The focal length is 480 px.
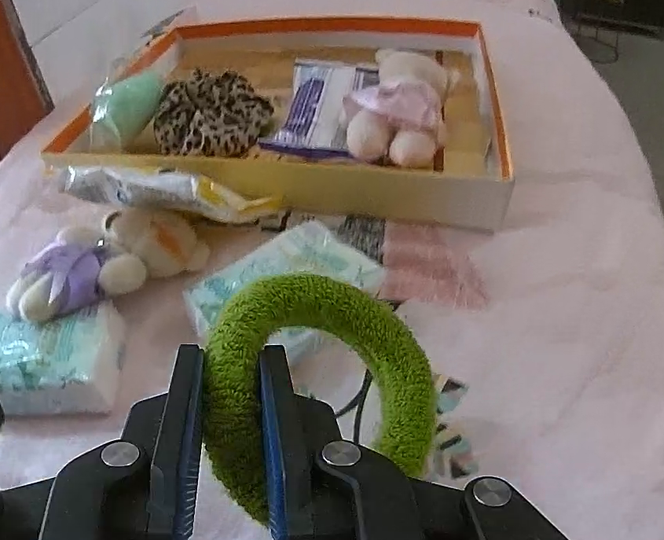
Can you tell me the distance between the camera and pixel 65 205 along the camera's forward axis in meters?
0.29

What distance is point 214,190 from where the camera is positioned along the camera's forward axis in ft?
0.69

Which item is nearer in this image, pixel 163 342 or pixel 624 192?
pixel 163 342

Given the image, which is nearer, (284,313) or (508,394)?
(284,313)

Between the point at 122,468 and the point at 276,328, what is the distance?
0.200 feet

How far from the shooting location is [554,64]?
39.4 centimetres

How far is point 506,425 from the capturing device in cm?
18.2

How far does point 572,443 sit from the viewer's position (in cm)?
17.3

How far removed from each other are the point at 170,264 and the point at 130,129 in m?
0.13

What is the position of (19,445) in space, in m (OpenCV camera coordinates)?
(-0.136, 0.083, 0.175)

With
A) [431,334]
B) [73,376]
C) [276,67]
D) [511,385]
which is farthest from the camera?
[276,67]

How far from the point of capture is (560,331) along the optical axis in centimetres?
20.9

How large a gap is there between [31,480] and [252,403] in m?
0.13

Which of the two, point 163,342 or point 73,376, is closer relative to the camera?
point 73,376

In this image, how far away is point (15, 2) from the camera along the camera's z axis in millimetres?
337

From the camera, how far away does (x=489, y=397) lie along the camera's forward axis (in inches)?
7.54

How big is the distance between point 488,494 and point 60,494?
0.230 ft

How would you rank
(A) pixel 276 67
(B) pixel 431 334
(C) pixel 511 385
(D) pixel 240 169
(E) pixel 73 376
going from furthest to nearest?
(A) pixel 276 67 > (D) pixel 240 169 > (B) pixel 431 334 > (C) pixel 511 385 > (E) pixel 73 376

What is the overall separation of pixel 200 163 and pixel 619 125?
31.7 cm

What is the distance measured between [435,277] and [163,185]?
0.14 m

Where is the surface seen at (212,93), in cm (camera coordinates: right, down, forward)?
(-8.3, -12.6, 32.3)

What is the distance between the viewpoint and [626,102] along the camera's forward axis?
139.0 centimetres

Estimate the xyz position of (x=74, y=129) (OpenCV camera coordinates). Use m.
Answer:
(-0.189, -0.104, 0.312)
